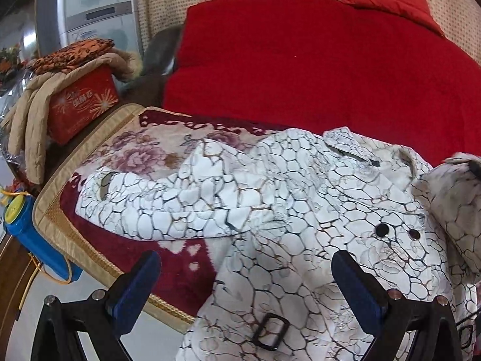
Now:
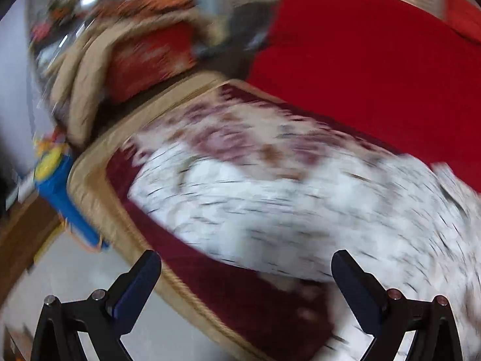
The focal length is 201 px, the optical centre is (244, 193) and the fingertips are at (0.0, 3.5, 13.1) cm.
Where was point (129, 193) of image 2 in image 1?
[76, 210]
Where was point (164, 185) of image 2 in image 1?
[95, 198]
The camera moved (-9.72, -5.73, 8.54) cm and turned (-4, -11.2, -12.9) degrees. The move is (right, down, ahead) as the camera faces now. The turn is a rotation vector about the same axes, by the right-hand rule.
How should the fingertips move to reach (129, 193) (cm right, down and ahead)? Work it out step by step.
Match in image 1: (76, 210)
Lens distortion: too large to triangulate
Depth ≈ 26.7 cm
Right of the camera ≈ -17.3 cm
Down from the camera ≈ 0.0 cm
From the fingertips = (right, down, depth) - fingertips = (-17.3, 0.0, 26.7) - (0.0, 3.5, 13.1) = (-17.3, -3.5, 13.6) cm
Between the fingers? no
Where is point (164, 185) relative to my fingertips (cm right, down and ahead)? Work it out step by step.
Match in image 1: (95, 198)
Lens distortion: too large to triangulate
Depth ≈ 24.9 cm
Right of the camera ≈ -10.5 cm
Down from the camera ≈ -1.0 cm
From the fingertips = (right, down, depth) - fingertips = (-10.5, -1.0, 24.9) - (0.0, 3.5, 13.1) = (-10.5, -4.5, 11.8) cm
Between the fingers? no
